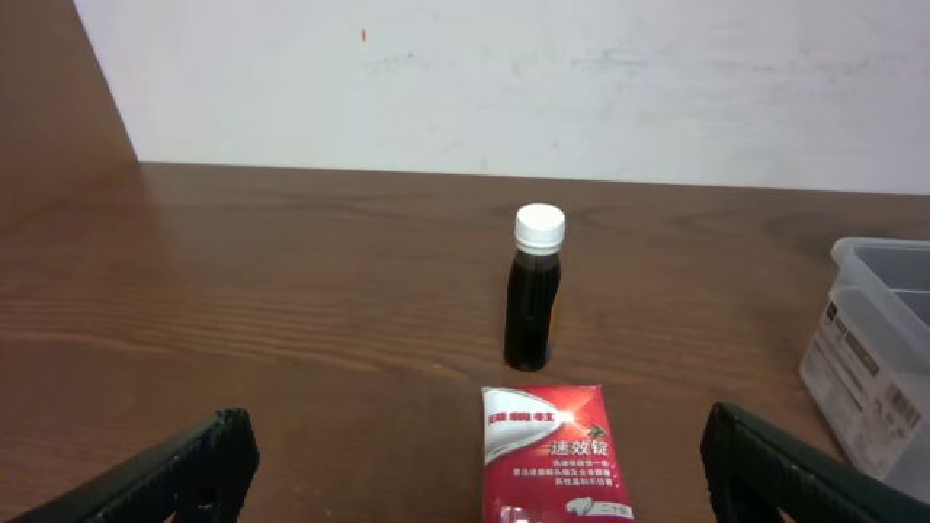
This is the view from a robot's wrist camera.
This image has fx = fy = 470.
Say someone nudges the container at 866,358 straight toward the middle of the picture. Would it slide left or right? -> Left
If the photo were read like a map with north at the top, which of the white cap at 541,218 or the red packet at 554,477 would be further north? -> The white cap
